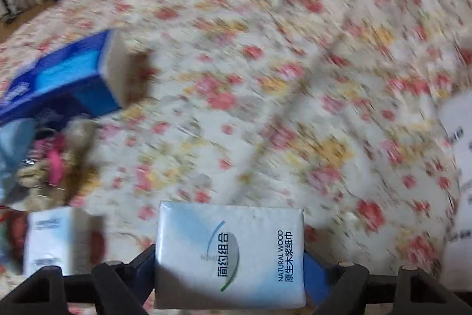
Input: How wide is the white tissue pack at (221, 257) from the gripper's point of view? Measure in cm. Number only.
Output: 4.2
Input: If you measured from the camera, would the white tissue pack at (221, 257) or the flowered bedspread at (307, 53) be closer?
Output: white tissue pack
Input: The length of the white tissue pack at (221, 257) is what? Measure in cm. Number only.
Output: 6.0
